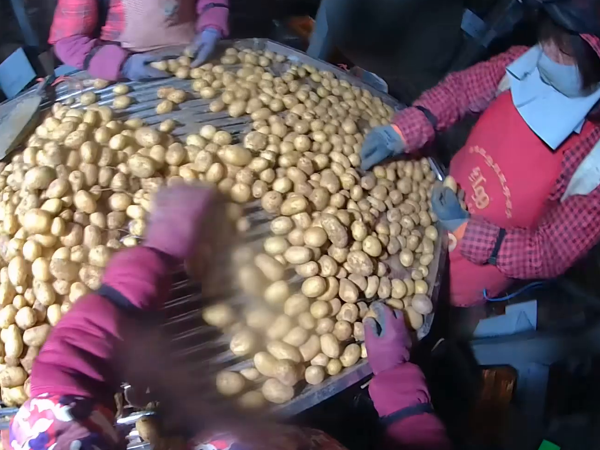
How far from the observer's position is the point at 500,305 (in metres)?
1.533

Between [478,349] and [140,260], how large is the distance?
114.9 centimetres

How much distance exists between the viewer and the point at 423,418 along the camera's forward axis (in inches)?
13.02

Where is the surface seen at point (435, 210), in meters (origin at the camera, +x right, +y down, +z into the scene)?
(0.322, -0.040, 0.619)

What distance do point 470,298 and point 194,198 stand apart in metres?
0.849

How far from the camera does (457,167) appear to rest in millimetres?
736

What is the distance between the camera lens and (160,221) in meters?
0.422

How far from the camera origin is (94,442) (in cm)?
13.3

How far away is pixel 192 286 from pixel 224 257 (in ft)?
0.269

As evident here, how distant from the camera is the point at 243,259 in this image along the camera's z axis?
0.523 metres

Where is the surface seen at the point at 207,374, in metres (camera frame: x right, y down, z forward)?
(-0.156, 0.261, 0.429)

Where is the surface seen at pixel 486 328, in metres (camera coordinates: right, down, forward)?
(1.098, 0.555, 1.304)

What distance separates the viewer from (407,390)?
38.7cm

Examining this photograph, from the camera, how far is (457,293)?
30.79 inches

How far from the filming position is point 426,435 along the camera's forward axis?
0.311m

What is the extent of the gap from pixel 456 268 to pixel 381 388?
0.471 metres
